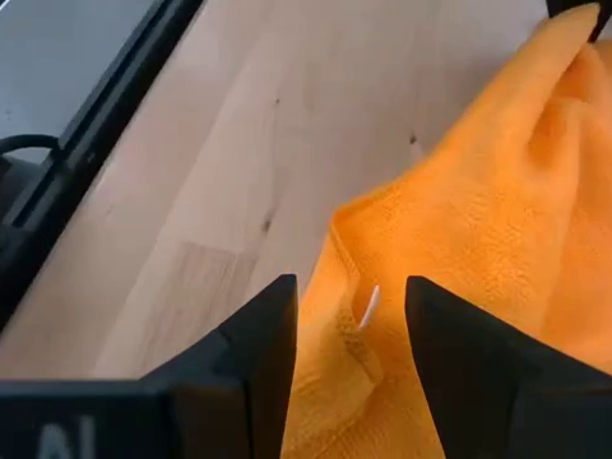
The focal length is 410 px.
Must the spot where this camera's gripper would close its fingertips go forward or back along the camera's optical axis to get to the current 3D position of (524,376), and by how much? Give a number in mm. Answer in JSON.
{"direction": "back", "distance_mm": 49}

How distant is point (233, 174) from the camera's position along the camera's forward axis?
0.19 meters

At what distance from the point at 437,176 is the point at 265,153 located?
0.08 metres

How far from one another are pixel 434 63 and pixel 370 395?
0.528ft

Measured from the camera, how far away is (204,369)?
0.06 metres

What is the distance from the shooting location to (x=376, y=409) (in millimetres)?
131

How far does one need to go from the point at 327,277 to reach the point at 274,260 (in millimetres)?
27

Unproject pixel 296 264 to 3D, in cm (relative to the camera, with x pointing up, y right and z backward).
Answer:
(-1.4, -0.4, -16.6)

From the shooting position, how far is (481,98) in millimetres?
171

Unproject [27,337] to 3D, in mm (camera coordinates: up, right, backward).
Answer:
(-44, -113, -170)

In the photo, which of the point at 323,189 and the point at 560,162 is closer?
the point at 560,162

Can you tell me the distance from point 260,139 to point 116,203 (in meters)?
0.07

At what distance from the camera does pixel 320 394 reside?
13.0 centimetres

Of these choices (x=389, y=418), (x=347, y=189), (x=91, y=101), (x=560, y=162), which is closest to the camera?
(x=389, y=418)

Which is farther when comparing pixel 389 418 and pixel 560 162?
pixel 560 162

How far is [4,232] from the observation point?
7.37 inches

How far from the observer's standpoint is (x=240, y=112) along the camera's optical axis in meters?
0.21

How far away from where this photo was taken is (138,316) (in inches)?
6.56

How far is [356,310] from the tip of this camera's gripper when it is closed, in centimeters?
3.6

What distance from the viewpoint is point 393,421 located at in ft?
0.42

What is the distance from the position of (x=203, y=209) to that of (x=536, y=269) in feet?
0.44

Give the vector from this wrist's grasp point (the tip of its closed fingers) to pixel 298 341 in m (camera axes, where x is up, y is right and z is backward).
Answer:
(-0.018, -0.017, -0.028)

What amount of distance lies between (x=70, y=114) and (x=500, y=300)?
0.24 m

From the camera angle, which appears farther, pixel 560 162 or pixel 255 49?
pixel 255 49

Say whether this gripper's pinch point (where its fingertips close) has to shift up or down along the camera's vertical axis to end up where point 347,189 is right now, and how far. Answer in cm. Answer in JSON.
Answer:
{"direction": "up", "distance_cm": 3.6}

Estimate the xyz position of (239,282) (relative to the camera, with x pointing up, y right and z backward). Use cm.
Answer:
(-2.1, -2.7, -16.7)

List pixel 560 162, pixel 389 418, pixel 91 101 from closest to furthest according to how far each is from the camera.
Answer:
pixel 389 418 → pixel 560 162 → pixel 91 101
